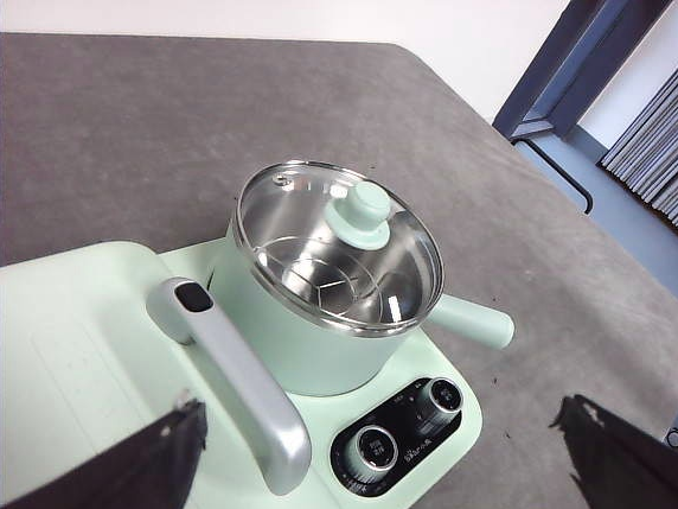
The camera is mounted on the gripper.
What's the straight-line gap from fingertip to the pot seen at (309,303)? No need to be exact.
Answer:
22 cm
